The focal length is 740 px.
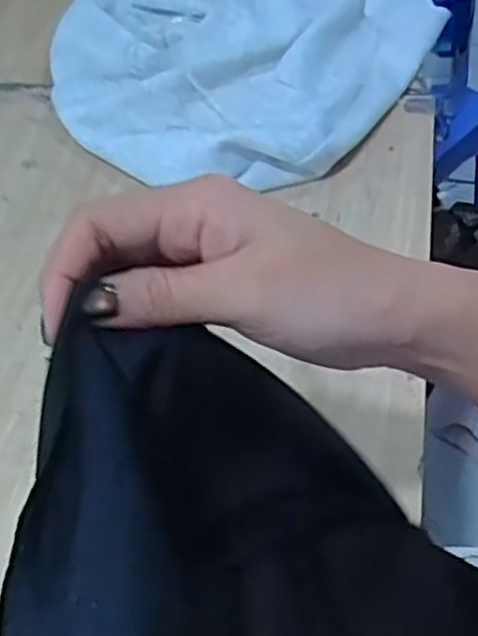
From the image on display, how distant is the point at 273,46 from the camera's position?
0.69 m

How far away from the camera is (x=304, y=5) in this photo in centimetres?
73.1

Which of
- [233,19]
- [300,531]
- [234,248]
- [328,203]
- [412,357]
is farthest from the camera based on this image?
[233,19]

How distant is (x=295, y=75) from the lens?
658 mm

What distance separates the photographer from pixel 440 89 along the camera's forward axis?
109.8cm

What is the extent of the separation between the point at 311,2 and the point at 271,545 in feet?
1.95

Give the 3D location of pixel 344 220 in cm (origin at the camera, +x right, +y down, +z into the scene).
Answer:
(8.5, -7.9, 59.3)

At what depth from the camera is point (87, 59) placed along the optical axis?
2.303 feet

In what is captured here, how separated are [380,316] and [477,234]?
1.975 feet

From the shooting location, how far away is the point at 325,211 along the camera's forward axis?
1.920 feet

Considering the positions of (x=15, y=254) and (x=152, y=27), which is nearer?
(x=15, y=254)

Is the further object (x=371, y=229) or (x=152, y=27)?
(x=152, y=27)

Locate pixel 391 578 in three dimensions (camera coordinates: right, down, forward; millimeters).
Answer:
(73, 125, 359)

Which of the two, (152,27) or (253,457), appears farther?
(152,27)

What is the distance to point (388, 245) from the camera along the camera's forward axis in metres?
0.60

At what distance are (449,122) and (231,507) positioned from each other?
97.8cm

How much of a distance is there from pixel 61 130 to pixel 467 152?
73.2cm

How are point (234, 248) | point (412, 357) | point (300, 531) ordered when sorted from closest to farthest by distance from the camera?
point (234, 248) → point (412, 357) → point (300, 531)

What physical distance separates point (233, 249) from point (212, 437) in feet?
0.26

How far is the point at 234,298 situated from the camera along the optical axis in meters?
0.25

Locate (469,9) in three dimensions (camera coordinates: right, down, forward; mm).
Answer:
(311, -417, 978)

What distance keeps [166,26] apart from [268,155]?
0.22 metres

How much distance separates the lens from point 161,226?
0.26 m
